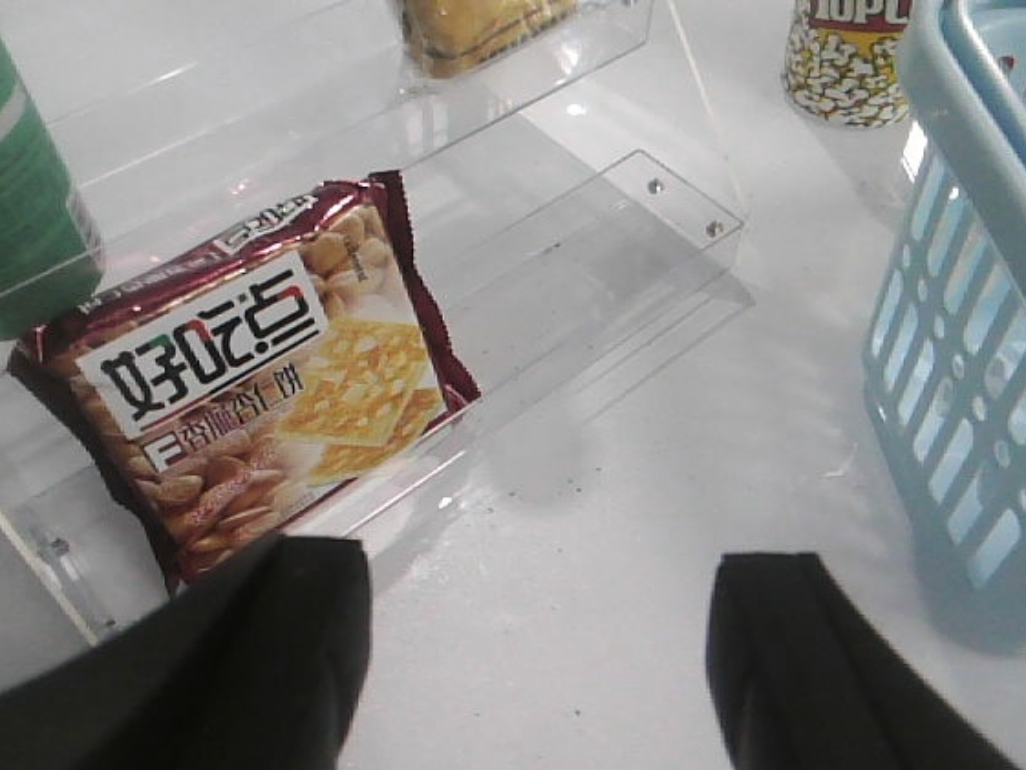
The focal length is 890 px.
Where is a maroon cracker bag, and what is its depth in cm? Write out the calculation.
Location: (253, 374)
Opposite edges: (99, 463), (415, 273)
Size in pixels = √((415 − 99)² + (463 − 273)²) = 369 px
Real size ≈ 13.2 cm
Distance = focal length × real size / size in pixels = 890 × 13.2 / 369 = 31.8 cm
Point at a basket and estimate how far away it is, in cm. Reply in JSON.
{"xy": [1001, 346], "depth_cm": 29.8}
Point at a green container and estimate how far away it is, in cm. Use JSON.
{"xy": [33, 264], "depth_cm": 30.1}
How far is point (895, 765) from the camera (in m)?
0.076
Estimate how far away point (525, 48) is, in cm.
40.3
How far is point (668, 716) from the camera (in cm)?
34.6
